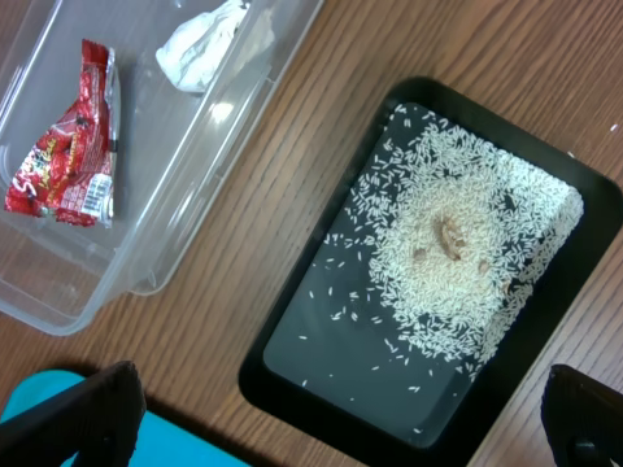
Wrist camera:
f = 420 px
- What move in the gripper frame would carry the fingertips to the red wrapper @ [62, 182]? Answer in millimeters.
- left by 203 millimeters; down by 22 millimeters; forward by 218 millimeters
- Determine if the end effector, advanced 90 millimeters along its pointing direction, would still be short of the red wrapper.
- yes
